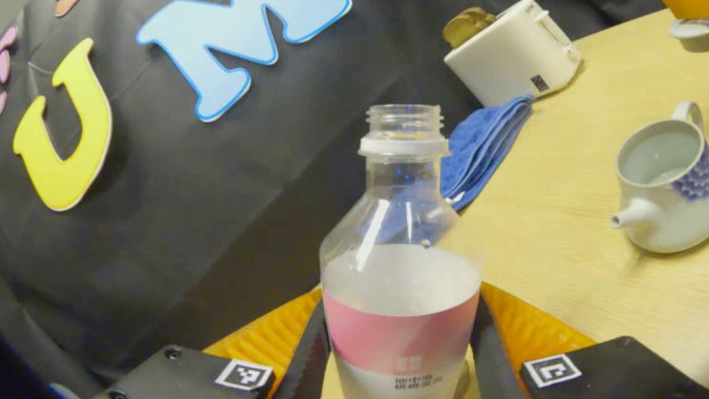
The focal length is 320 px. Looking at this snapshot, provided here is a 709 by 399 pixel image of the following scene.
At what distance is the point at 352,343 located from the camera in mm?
103

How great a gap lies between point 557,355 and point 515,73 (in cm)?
52.3

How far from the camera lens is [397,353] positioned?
0.10 m

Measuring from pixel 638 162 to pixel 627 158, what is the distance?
0.01 m

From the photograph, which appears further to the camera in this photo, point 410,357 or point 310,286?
point 310,286

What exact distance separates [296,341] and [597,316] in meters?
0.18

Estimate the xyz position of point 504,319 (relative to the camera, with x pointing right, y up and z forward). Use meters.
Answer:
(0.056, -0.055, 0.103)

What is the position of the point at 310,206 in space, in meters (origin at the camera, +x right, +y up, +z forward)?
(-0.078, -0.016, 0.550)

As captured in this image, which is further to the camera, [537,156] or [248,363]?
[537,156]

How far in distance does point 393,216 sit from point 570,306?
6.56 inches

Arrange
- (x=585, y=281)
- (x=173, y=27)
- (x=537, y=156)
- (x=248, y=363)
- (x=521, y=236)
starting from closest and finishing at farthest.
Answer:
(x=248, y=363) → (x=585, y=281) → (x=521, y=236) → (x=537, y=156) → (x=173, y=27)

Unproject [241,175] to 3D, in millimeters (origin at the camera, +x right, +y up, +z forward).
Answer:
(-201, 42, 520)

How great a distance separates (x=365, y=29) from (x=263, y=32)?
0.669 ft

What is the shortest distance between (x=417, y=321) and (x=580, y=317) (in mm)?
144

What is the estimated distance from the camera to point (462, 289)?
0.317ft

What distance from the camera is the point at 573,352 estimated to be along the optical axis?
6.4 centimetres

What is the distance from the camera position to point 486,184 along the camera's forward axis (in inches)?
15.64

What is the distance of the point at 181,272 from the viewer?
517 millimetres

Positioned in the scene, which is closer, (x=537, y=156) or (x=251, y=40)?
(x=537, y=156)

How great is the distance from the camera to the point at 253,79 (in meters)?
0.50

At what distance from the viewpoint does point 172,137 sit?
487mm

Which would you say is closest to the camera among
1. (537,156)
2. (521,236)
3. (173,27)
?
(521,236)

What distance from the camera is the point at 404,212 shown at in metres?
0.10
